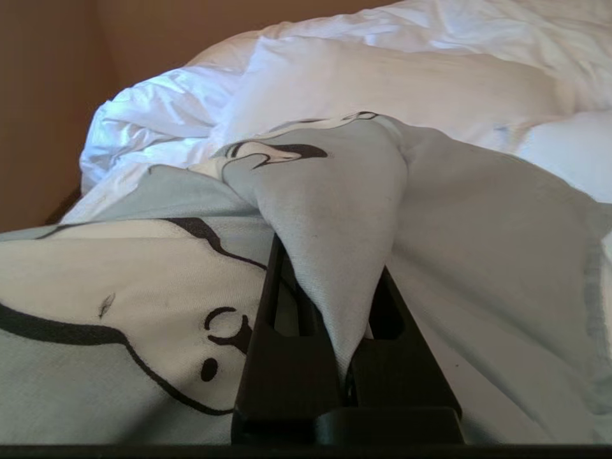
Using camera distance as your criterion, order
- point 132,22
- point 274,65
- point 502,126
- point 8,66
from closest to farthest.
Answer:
point 502,126
point 274,65
point 8,66
point 132,22

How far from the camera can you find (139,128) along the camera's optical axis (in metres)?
1.05

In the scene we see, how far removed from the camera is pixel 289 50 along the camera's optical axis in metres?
0.92

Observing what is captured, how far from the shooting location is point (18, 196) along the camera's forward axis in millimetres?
1639

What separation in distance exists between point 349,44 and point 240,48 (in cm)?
42.8

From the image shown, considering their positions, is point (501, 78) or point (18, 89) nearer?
point (501, 78)

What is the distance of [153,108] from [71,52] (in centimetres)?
128.2

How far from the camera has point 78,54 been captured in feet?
6.48

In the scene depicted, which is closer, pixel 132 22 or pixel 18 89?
pixel 18 89

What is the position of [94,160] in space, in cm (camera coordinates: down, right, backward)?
(-19.3, -59.9, -113.1)

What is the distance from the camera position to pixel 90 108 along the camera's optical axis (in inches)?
81.24

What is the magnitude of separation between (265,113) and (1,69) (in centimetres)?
134.9

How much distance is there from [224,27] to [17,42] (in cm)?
95.9

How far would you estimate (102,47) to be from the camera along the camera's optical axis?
2164 mm

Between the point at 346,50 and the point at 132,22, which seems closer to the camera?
the point at 346,50

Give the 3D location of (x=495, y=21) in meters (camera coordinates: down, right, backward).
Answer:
(-0.544, 0.493, -1.087)

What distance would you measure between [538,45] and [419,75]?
0.37 meters

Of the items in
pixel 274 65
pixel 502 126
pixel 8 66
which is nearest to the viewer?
pixel 502 126

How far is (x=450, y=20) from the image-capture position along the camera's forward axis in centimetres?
121.0

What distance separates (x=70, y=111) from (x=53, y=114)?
113 millimetres

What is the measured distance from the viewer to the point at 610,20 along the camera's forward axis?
1.27m

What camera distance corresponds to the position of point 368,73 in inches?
33.16

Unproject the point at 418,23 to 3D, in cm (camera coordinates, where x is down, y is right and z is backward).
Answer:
(-61.4, 33.3, -123.3)
